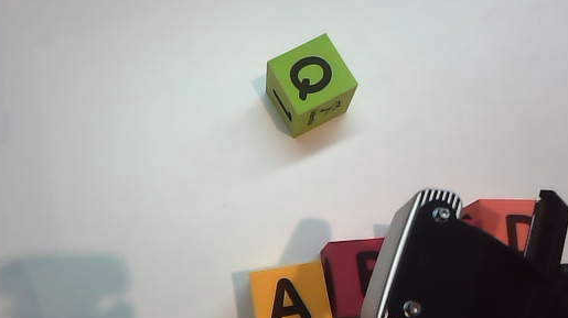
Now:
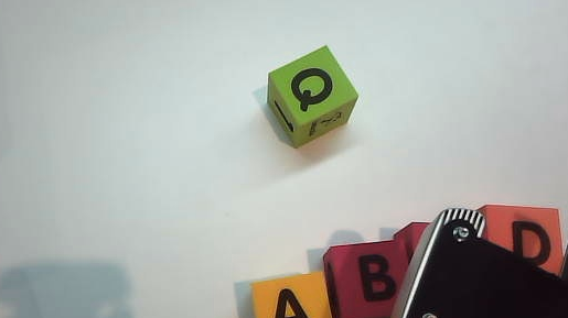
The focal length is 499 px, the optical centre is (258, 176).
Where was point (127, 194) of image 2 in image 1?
[124, 184]
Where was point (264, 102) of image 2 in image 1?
[262, 92]
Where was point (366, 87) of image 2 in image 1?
[366, 75]
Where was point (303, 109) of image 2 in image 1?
[302, 98]
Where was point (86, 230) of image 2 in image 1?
[84, 220]
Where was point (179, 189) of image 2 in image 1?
[177, 179]
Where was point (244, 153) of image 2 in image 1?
[242, 143]
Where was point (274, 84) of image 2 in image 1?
[272, 72]
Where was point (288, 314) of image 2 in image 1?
[286, 303]
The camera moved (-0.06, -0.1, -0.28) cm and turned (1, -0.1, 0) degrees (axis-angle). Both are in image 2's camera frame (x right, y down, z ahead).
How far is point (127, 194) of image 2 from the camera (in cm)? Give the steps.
In image 1: (124, 184)
Lens distortion: small
Corrected for the turn = (124, 184) rotated by (-1, 0.1, 0) degrees = (125, 193)
Shift in x = 125 - 127 = -2 px, too small to triangulate
Depth by eye ≈ 40.9 cm
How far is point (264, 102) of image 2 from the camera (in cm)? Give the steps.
In image 1: (262, 92)
Lens distortion: small
Corrected for the turn = (262, 92) rotated by (-1, 0.1, 0) degrees = (263, 101)
Shift in x = 263 - 264 = -1 px, too small to triangulate
Depth by eye ≈ 43.1 cm
